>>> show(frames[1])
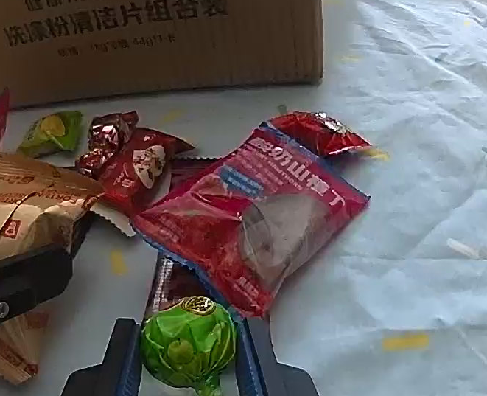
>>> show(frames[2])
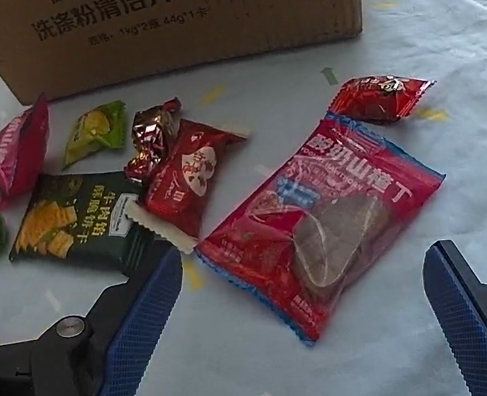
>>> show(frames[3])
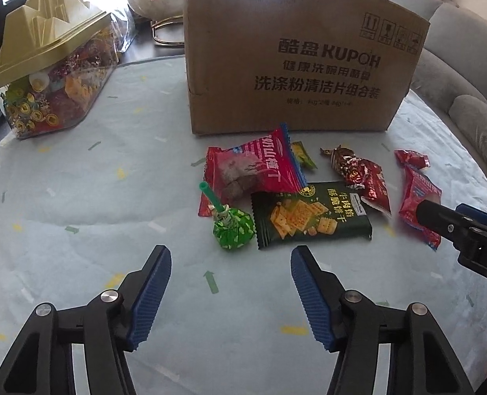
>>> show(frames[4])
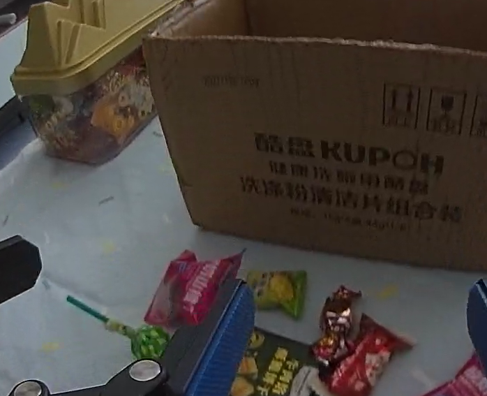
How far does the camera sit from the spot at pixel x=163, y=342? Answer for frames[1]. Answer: 0.102 meters.
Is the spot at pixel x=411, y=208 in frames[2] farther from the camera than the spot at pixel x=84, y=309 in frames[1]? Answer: No.
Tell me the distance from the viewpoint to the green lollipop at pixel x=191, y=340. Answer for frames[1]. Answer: 0.102 meters.
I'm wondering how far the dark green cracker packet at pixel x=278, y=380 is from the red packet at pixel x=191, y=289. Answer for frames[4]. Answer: 0.068 meters.
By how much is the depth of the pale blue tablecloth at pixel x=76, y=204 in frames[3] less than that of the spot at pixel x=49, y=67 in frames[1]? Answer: 0.089 meters.
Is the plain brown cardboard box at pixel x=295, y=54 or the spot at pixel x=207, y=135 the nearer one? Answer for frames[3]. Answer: The plain brown cardboard box at pixel x=295, y=54.
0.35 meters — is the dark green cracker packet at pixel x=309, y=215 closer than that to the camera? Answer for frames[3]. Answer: Yes.
